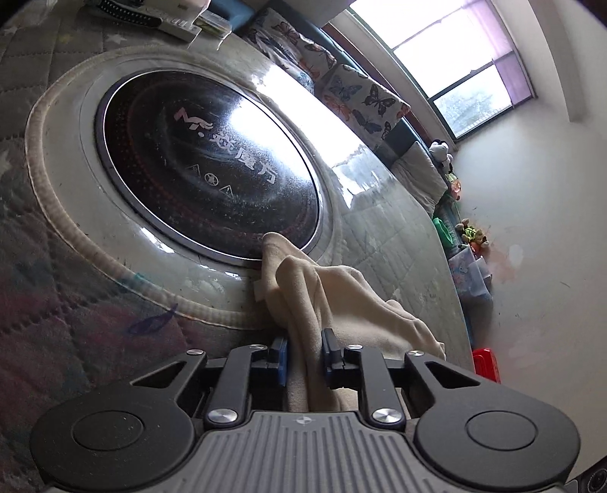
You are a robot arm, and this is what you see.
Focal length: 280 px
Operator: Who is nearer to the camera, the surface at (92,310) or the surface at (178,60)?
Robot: the surface at (92,310)
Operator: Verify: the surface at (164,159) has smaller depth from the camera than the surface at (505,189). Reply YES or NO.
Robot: YES
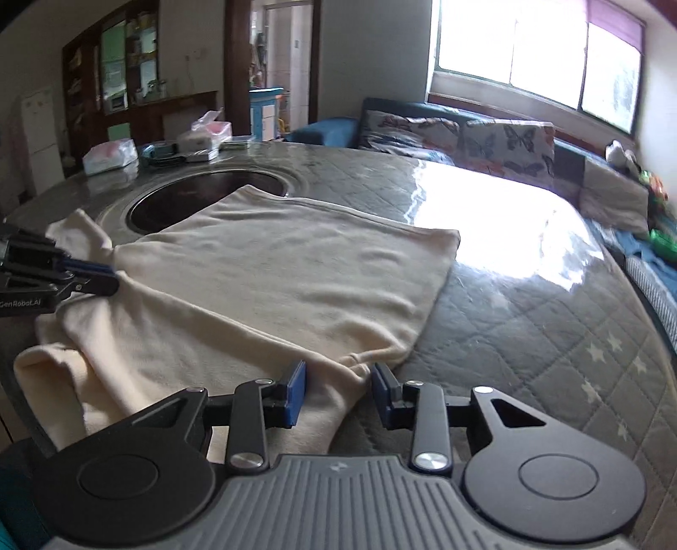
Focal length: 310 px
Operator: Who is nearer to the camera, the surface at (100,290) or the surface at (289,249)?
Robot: the surface at (100,290)
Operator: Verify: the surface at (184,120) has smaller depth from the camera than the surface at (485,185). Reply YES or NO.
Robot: NO
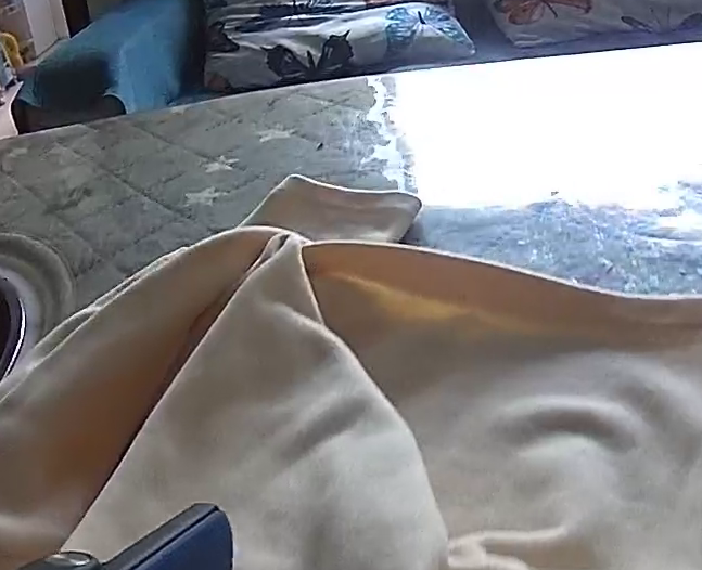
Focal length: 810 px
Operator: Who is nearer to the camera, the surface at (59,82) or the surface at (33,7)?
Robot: the surface at (59,82)
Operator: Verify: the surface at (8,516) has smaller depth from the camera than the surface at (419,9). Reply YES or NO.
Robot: YES
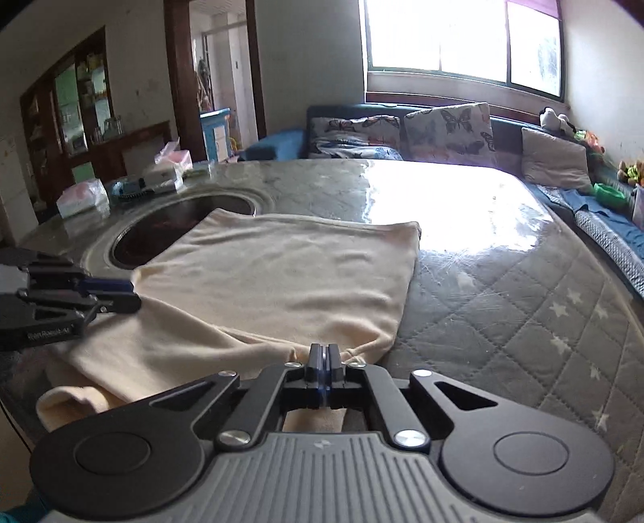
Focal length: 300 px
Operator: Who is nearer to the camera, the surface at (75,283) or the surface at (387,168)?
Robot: the surface at (75,283)
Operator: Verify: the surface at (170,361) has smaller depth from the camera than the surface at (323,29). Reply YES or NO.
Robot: YES
